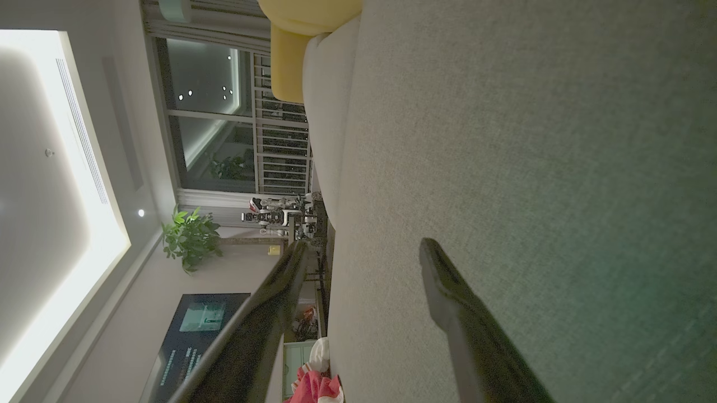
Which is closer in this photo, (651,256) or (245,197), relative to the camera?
(651,256)

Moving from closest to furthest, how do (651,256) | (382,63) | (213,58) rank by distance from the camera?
(651,256), (382,63), (213,58)

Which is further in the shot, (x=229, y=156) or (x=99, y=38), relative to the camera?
(x=229, y=156)

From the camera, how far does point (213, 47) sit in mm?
3402

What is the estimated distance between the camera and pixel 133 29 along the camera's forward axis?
9.474 ft

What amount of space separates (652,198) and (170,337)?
11.267 ft

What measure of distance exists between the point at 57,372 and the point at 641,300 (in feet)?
11.638

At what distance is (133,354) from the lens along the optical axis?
8.292 feet

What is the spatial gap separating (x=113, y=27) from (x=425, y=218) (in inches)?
171.78

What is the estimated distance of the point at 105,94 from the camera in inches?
113.11

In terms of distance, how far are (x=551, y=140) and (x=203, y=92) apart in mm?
4537

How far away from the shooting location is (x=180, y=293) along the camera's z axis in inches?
125.64

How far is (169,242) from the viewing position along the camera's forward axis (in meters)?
3.495

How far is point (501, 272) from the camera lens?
135 mm

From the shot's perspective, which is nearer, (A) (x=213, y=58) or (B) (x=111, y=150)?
(B) (x=111, y=150)

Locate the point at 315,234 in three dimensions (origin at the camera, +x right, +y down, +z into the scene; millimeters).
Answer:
(-540, 125, 3411)

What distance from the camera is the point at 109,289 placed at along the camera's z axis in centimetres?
295.5

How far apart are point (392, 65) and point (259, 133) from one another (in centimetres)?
428.4

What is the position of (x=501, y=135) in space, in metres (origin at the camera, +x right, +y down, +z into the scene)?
(0.067, -0.042, 0.128)

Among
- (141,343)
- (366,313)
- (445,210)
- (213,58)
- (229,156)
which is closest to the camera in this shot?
(445,210)

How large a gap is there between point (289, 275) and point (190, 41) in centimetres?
425.5

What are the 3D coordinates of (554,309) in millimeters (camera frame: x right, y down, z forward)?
(82, 36, 114)

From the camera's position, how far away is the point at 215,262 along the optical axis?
3.665m
